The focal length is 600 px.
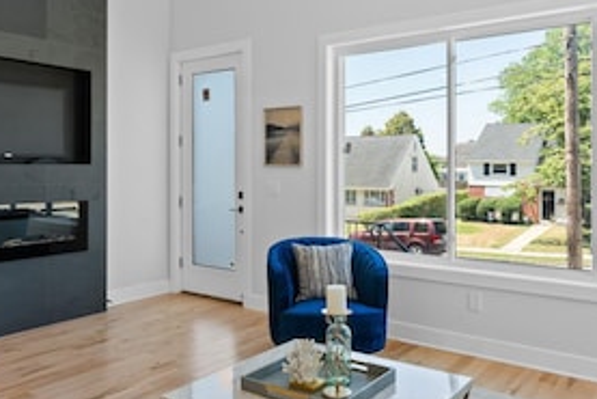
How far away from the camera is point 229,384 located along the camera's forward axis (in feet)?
7.45

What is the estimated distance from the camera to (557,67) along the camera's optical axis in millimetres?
3868

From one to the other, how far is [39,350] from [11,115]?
5.78 ft

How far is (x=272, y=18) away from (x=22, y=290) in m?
2.95

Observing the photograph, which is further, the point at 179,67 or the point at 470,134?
the point at 179,67

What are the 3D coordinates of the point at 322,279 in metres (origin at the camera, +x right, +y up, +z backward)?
(0.15, -0.50, -3.83)

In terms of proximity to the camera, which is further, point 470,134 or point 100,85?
point 100,85

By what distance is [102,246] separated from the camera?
5092 millimetres

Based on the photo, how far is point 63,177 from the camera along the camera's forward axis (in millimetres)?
4785

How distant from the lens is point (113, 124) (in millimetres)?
5298

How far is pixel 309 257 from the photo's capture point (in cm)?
387

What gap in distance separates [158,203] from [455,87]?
119 inches

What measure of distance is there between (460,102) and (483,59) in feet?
1.09

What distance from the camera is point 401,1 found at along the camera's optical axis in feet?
14.1

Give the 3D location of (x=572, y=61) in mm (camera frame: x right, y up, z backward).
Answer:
(1731, 882, -3806)

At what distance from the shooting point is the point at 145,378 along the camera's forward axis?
3556 millimetres

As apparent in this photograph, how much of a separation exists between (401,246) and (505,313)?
903 millimetres

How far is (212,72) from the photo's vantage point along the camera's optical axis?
5.56 metres

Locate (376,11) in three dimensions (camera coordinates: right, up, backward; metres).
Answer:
(0.57, 1.41, -4.43)

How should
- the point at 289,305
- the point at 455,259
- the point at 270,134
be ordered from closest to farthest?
the point at 289,305 → the point at 455,259 → the point at 270,134

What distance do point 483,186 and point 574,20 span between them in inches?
47.5

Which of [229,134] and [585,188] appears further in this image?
[229,134]

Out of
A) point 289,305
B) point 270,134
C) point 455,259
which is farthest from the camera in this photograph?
point 270,134
